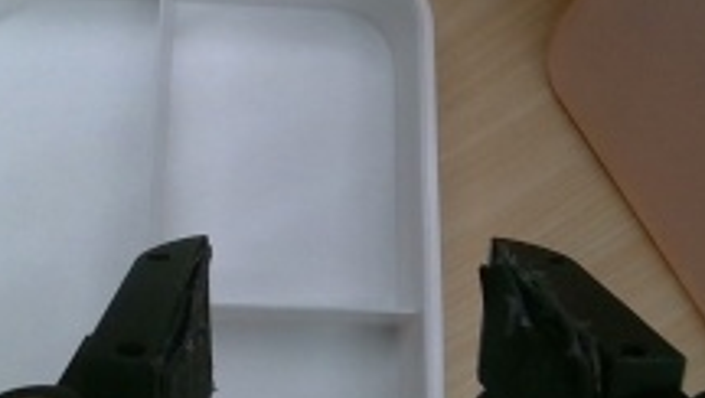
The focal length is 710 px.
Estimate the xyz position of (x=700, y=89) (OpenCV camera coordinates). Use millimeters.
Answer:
(85, -26, 186)

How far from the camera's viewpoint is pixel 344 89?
0.234 metres

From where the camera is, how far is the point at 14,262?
0.664 feet

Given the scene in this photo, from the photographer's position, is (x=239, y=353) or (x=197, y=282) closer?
(x=197, y=282)

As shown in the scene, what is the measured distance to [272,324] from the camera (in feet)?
0.684

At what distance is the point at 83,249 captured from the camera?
207 mm

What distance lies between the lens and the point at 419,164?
20.7 cm

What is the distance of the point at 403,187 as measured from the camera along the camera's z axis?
219 millimetres

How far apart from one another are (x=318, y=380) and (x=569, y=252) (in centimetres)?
8.9

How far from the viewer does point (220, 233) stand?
8.44 inches

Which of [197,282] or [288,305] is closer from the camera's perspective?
[197,282]

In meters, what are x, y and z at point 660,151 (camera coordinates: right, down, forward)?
(0.086, -0.013, 0.208)

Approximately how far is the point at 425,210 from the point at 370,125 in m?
0.045

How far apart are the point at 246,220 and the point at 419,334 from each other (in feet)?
0.209

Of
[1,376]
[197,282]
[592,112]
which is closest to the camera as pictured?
[197,282]

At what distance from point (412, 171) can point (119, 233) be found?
9.0 centimetres

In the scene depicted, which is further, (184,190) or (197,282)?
(184,190)

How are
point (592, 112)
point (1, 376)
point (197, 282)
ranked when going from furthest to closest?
point (592, 112)
point (1, 376)
point (197, 282)

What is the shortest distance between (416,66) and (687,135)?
0.249ft

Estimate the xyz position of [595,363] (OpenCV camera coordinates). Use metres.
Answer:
(0.026, 0.018, 0.077)

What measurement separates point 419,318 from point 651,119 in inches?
3.33

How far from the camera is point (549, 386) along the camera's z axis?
0.087 meters

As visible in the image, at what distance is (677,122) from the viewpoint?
197 mm
